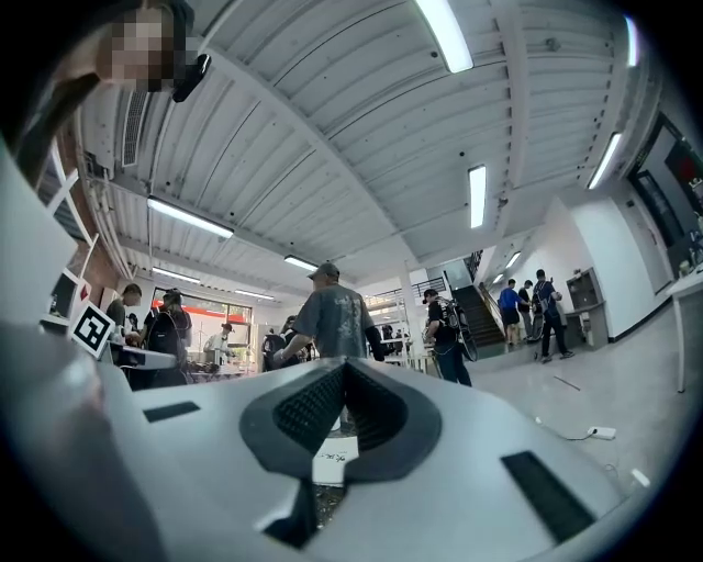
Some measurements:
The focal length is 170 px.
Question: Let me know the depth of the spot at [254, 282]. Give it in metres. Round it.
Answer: 4.2 meters

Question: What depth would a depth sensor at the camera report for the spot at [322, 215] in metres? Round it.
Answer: 2.4 meters

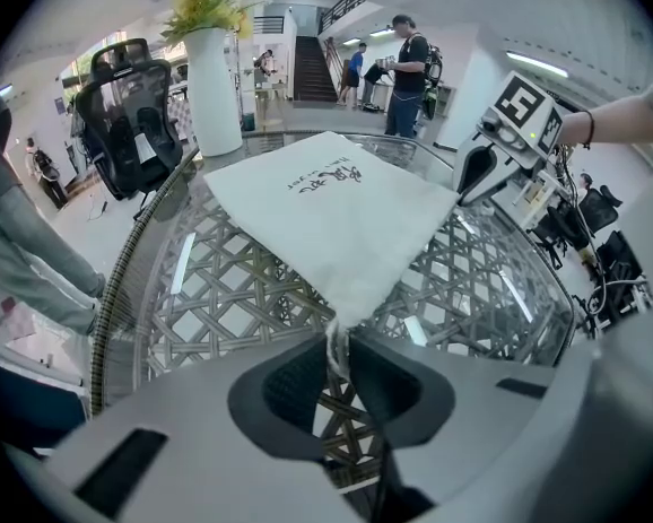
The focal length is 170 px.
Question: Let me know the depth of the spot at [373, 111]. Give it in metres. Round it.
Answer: 3.1 meters

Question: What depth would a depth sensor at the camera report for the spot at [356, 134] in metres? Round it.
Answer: 0.4 meters

